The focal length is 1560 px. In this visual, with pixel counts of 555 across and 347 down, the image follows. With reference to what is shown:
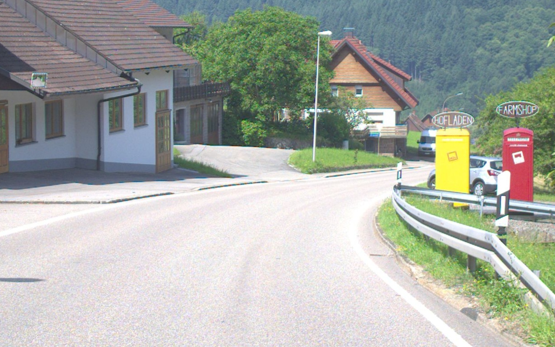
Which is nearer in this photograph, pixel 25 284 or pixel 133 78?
pixel 25 284

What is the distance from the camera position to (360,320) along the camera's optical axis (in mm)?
13971

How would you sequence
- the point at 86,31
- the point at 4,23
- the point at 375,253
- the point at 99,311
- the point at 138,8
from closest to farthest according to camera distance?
1. the point at 99,311
2. the point at 375,253
3. the point at 4,23
4. the point at 86,31
5. the point at 138,8

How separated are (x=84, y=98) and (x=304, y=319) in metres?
50.6

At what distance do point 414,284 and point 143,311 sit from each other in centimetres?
495

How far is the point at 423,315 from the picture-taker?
14.6 metres

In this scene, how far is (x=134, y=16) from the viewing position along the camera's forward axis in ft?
241

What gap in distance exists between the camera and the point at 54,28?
62.7m

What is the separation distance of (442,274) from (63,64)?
1558 inches

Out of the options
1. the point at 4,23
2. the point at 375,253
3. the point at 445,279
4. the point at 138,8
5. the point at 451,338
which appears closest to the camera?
the point at 451,338

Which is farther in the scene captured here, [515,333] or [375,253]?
[375,253]

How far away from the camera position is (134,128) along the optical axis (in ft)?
219

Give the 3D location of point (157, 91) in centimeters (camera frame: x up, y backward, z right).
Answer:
(372, -7126, -552)

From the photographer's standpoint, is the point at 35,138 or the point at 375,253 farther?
the point at 35,138

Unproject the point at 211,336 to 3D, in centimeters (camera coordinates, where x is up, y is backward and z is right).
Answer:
(-129, -1240, -52)

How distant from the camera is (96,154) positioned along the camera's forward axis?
64.6 metres

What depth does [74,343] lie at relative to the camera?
1178 centimetres

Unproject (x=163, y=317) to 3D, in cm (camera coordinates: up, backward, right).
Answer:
(-126, -1373, -100)

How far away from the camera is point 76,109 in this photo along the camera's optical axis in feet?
207

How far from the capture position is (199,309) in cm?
1443

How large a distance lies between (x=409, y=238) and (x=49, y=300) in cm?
1265

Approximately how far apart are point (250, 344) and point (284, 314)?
2.28 metres

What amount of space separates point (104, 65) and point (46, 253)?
4064cm
